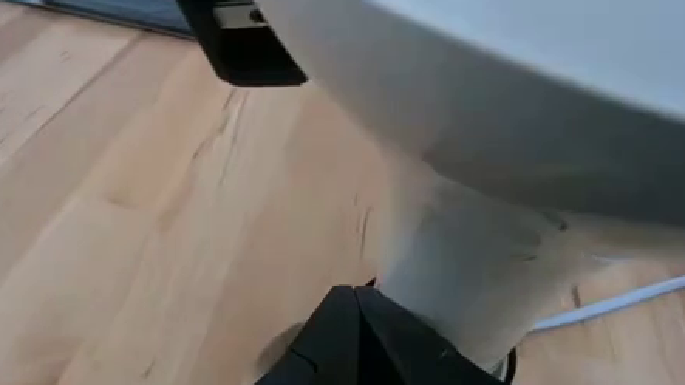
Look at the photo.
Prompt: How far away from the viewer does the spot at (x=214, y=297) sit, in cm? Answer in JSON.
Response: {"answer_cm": 21.0}

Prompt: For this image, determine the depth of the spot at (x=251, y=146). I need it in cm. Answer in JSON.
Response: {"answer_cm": 28.7}

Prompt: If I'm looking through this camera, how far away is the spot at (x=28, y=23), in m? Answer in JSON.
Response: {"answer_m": 0.349}

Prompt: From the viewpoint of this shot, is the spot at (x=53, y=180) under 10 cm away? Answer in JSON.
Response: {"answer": false}

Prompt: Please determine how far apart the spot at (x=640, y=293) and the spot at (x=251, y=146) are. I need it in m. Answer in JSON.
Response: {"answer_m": 0.216}

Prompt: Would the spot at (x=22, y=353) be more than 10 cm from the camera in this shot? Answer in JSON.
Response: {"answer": true}

